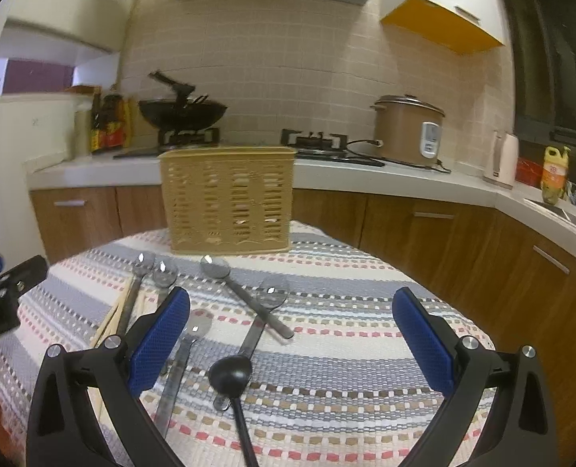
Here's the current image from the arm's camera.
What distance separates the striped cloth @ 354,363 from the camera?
7.4 inches
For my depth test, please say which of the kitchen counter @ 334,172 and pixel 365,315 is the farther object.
The kitchen counter @ 334,172
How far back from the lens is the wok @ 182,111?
22.9 inches
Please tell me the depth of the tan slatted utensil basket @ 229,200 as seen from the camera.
12.4 inches
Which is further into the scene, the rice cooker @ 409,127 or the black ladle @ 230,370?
The rice cooker
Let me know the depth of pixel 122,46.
28.1 inches
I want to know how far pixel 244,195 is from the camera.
12.4 inches
